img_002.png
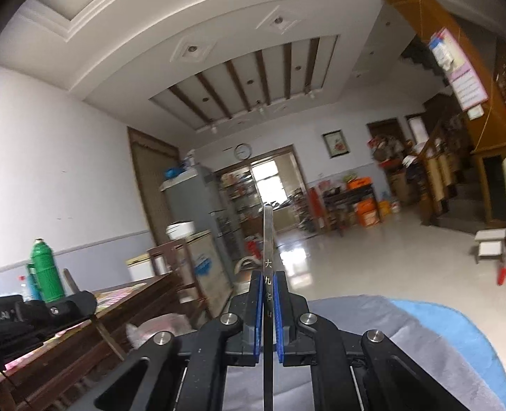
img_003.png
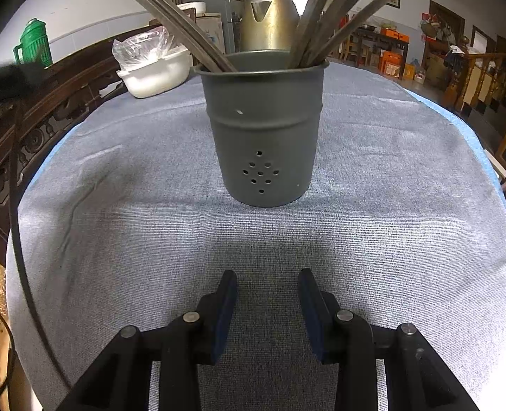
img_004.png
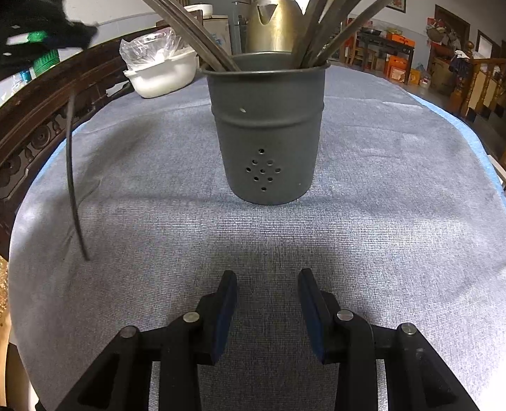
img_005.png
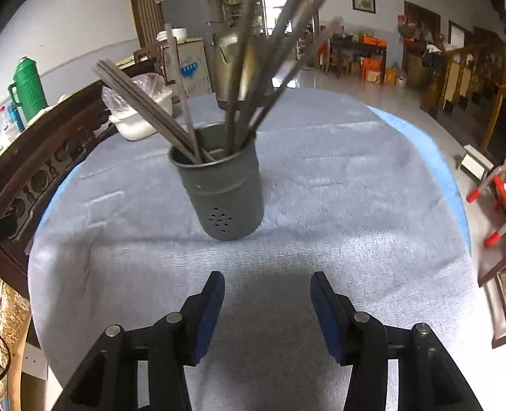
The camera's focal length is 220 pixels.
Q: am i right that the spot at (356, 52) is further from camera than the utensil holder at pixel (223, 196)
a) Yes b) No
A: a) Yes
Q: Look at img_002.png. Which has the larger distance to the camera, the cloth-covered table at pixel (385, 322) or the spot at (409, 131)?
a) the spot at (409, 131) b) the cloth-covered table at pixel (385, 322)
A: a) the spot at (409, 131)
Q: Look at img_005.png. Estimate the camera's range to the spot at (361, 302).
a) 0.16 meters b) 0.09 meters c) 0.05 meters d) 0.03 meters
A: a) 0.16 meters
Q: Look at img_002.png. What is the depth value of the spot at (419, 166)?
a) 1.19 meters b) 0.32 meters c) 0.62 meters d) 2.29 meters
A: d) 2.29 meters
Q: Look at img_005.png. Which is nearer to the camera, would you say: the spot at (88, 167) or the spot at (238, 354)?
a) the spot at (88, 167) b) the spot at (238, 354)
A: b) the spot at (238, 354)
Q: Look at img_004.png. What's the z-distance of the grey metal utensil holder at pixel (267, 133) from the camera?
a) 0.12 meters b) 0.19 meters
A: a) 0.12 meters
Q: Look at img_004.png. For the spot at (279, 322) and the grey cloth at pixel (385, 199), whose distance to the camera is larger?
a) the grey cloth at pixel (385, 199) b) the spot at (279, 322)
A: a) the grey cloth at pixel (385, 199)
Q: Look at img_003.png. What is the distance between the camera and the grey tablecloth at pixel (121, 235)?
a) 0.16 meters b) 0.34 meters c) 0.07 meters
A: a) 0.16 meters
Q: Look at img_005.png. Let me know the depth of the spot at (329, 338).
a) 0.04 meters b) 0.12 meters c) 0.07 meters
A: c) 0.07 meters
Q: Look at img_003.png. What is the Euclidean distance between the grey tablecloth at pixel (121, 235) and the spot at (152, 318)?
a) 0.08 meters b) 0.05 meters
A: a) 0.08 meters
